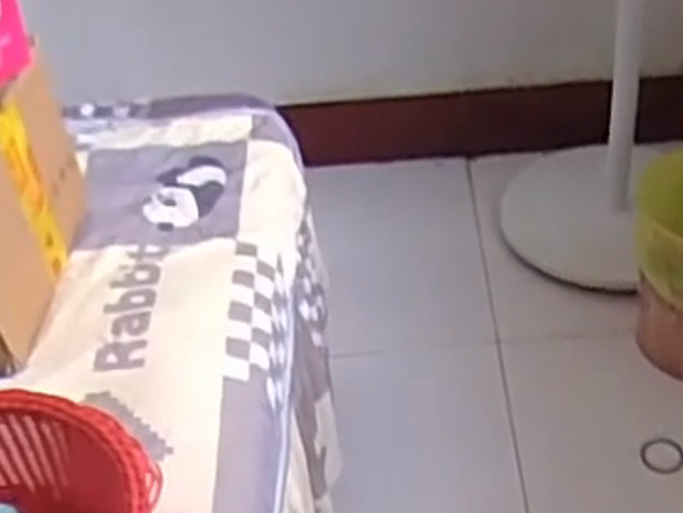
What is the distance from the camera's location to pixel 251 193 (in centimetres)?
108.3

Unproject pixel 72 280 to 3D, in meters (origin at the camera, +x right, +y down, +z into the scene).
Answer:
(-0.246, 0.023, 1.002)

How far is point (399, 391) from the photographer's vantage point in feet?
4.824

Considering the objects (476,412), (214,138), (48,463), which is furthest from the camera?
(476,412)

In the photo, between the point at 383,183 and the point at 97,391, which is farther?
the point at 383,183

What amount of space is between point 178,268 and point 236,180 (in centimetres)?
15.6

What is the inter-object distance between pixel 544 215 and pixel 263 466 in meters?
0.965

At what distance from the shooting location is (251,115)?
1.218m

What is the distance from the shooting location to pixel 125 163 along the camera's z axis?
1.180m

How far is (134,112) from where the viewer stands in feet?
4.113

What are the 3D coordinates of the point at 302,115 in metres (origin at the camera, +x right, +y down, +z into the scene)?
(-0.063, -0.237, 1.865)

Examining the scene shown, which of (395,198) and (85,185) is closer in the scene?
(85,185)

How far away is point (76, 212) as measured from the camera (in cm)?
105.9

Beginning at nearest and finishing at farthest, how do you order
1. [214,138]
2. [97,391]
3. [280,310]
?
1. [97,391]
2. [280,310]
3. [214,138]

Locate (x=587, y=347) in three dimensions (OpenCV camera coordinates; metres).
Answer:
(0.348, 0.129, 1.480)

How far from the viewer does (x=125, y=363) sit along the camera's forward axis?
89.5 centimetres

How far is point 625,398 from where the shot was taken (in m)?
1.391

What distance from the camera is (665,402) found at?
137.6 centimetres

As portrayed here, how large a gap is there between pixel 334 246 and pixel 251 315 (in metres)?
0.712

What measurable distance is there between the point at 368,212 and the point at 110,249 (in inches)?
29.64

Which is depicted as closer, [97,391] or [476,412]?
[97,391]

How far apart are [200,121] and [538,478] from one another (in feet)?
1.921

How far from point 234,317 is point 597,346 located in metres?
0.702
